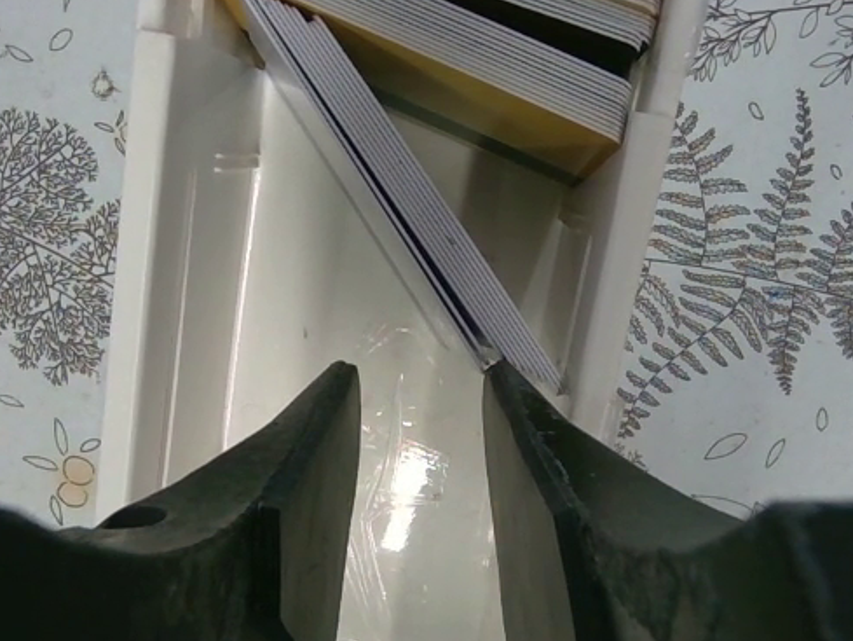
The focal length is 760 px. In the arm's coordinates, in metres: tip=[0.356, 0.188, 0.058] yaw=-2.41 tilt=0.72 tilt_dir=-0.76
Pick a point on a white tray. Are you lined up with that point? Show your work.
White tray: at (260, 294)
Where the gripper would land if lowered straight down: (435, 324)
Offset right in the picture ~ -0.047 m
Offset up in the picture ~ 0.007 m
Picture right, in the arm's axes = (cos(yaw), sin(yaw)) = (cos(-2.41), sin(-2.41)) = (-0.744, -0.668)
Picture up, in the arm's axes = (-sin(yaw), cos(yaw)) = (0.668, -0.744)
Move = offset right * picture right + offset up * picture up = -0.047 * (-0.744, -0.668) + 0.007 * (0.668, -0.744) = (0.040, 0.026) m
Goal = tip + move = (0.356, 0.188) + (0.040, 0.026) = (0.396, 0.214) m
Length of the move = sqrt(0.040**2 + 0.026**2) = 0.048 m
Lined up (within 0.02 m)? 0.048 >= 0.02, so no
